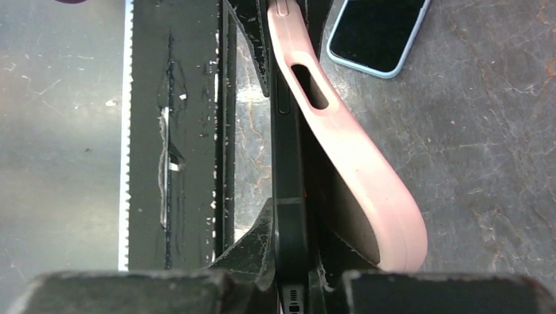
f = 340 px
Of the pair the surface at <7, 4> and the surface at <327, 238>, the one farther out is the surface at <7, 4>.
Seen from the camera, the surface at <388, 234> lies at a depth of 77 millimetres.
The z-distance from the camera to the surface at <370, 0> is 328 millimetres.
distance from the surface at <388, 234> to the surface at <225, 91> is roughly 331 millimetres
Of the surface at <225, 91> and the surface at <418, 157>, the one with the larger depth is the surface at <225, 91>.
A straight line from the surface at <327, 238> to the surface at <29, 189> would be 505 millimetres long.
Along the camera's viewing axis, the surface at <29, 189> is 469 millimetres out.
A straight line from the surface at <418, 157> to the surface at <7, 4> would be 580 millimetres long.
